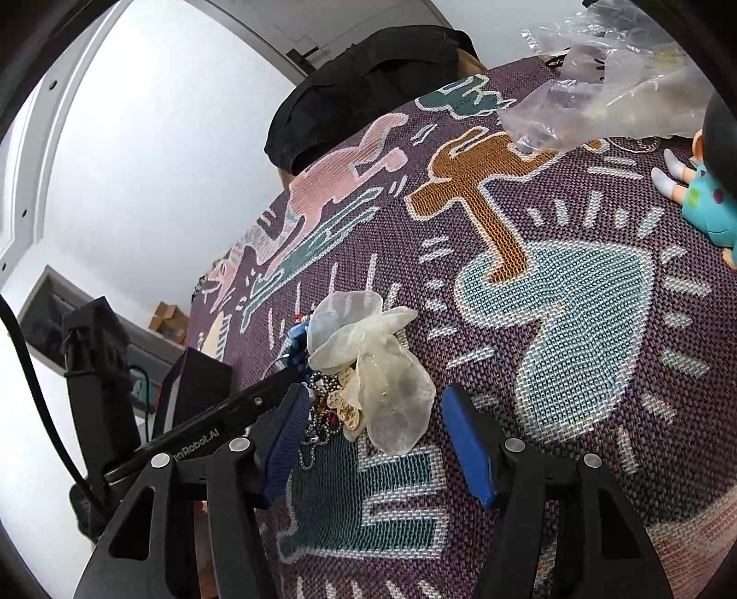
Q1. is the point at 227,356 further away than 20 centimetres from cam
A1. yes

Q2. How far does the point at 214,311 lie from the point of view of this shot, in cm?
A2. Close to 45.9 centimetres.

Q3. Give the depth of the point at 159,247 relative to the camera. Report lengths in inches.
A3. 65.4 inches.

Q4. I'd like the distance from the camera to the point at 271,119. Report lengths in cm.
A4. About 120.9 centimetres.

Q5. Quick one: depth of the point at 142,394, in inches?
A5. I'd say 100.5 inches.

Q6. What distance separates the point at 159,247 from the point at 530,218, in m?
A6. Roughly 2.340 metres.

